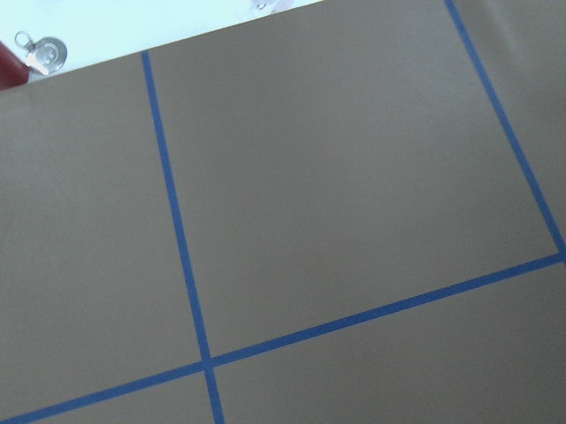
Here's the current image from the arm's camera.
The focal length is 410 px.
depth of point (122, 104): 49.5 cm
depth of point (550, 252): 44.5 cm
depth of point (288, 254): 44.2 cm
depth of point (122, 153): 47.6 cm
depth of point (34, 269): 43.6 cm
